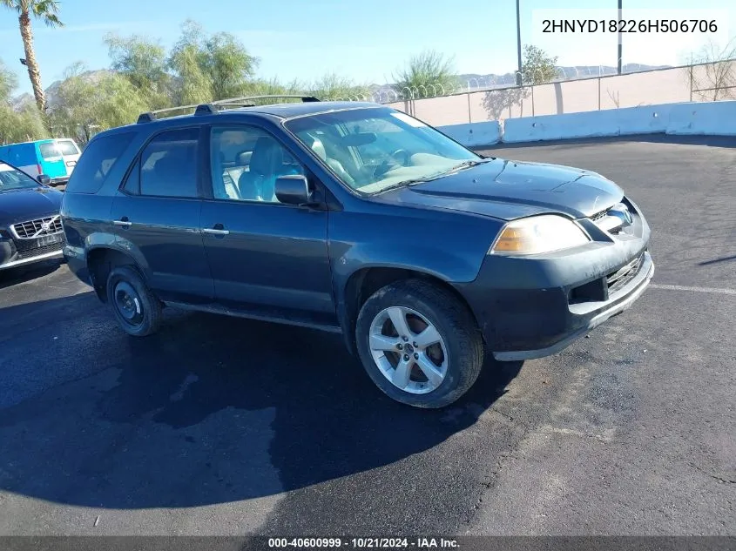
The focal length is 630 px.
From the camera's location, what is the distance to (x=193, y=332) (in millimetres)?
5738

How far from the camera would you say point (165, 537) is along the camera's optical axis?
2.99 m

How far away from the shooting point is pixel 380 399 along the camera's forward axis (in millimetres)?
4066

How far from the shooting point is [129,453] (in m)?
3.80

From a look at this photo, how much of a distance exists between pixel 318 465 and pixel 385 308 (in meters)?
0.96

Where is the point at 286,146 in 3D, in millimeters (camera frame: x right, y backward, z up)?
(-545, -4219, 858)

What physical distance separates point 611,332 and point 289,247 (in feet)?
7.95

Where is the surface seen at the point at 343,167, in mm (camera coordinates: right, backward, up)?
(-160, -4156, 709)

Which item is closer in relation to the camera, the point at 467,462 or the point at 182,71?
the point at 467,462

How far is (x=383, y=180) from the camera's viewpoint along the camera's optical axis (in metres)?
4.17

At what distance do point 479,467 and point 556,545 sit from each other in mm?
630

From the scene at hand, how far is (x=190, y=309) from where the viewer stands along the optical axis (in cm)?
513

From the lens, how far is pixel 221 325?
5852mm

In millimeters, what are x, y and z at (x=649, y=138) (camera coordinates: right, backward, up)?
(7293, -16422, 3545)

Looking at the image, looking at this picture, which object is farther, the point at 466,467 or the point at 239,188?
the point at 239,188

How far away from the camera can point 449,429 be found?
11.8ft

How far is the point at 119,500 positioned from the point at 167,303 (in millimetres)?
2264

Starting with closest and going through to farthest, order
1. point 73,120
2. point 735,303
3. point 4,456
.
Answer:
point 4,456
point 735,303
point 73,120

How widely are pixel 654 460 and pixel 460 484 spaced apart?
955 millimetres

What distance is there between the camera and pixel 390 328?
385 cm

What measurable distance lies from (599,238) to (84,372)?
4.04m

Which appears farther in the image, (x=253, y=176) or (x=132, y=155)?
(x=132, y=155)

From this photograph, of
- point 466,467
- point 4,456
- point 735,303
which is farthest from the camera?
point 735,303
